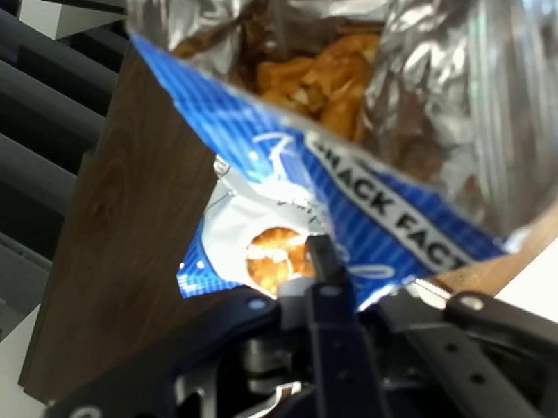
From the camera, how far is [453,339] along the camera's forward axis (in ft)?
0.34

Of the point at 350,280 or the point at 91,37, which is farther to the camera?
the point at 91,37

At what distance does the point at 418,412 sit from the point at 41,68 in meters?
3.99

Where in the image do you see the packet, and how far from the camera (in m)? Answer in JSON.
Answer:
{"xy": [398, 218], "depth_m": 0.123}

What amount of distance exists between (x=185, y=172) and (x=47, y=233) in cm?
185.4

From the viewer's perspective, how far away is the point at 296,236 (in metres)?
0.16

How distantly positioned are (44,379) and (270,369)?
156.5 cm

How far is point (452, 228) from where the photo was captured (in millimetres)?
120

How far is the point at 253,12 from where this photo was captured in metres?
0.13

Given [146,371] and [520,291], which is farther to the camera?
[520,291]

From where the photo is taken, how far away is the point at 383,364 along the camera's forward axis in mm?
114

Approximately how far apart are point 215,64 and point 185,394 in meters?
0.08

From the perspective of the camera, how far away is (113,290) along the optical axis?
1174 mm

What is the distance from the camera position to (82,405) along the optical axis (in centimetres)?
8.5

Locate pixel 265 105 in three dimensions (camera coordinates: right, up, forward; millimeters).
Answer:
(-3, 26, 126)

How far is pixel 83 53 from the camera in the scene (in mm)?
3967

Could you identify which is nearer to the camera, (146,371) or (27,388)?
(146,371)

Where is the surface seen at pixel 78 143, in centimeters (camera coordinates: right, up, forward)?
(-124.0, 40.9, 306.0)
